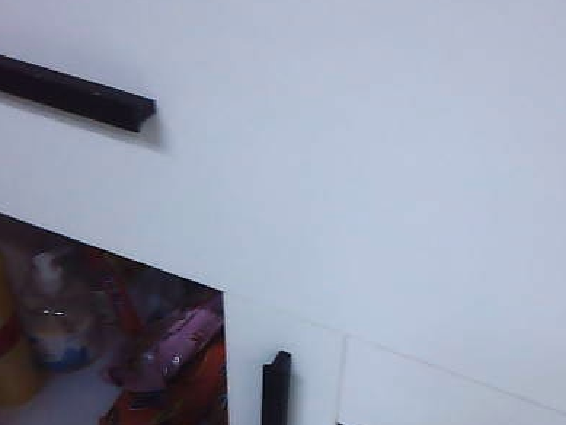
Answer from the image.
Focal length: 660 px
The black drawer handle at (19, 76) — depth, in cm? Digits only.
29.8
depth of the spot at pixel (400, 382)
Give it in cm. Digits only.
31.5
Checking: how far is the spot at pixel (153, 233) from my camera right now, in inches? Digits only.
13.2
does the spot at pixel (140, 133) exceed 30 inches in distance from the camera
no
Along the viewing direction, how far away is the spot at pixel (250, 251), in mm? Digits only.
311
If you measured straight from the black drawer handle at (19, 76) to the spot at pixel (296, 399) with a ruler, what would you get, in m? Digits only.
0.208
